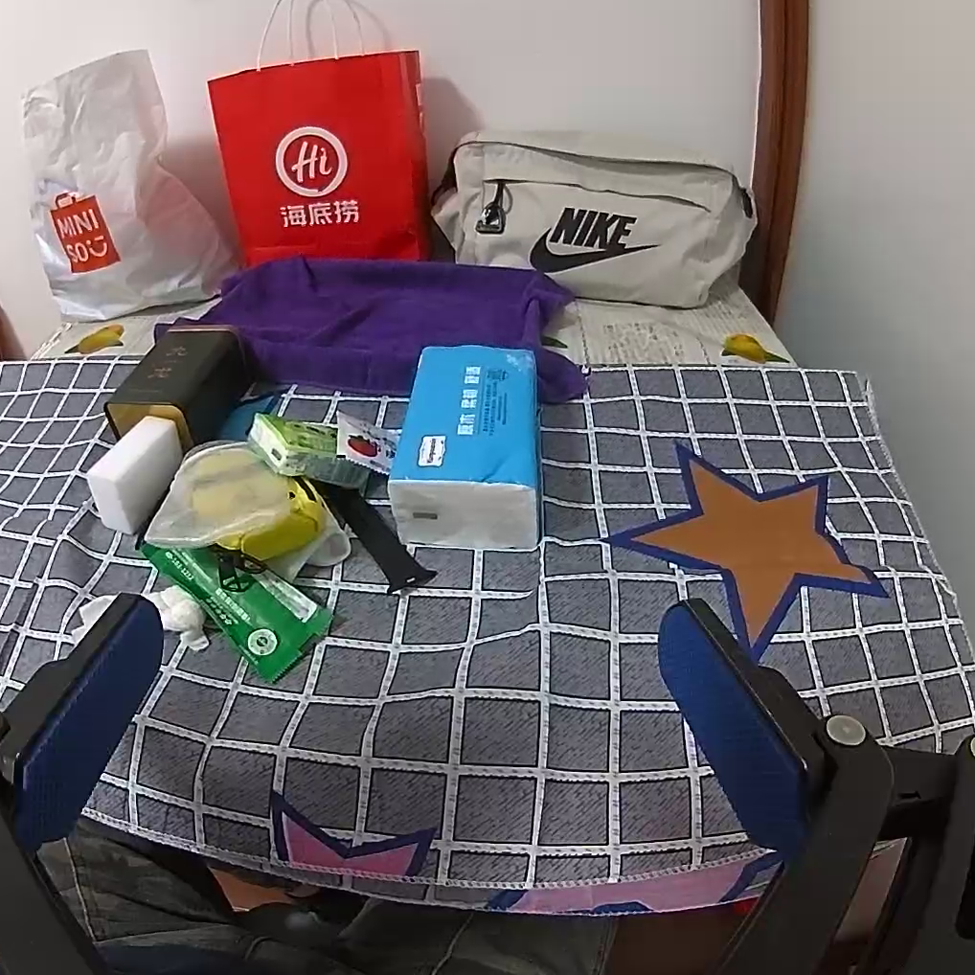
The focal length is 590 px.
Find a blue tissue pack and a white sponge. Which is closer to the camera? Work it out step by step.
Blue tissue pack: pixel (464, 482), depth ≈ 33.8 cm
White sponge: pixel (129, 482), depth ≈ 37.7 cm
Compare the depths: 33.8 < 37.7
Closer to the camera: blue tissue pack
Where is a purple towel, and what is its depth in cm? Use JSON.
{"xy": [352, 327], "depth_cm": 59.9}
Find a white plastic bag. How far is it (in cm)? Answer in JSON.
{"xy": [124, 239], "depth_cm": 60.1}
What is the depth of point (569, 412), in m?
0.467
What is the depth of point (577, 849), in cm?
21.7
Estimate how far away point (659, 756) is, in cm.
24.8
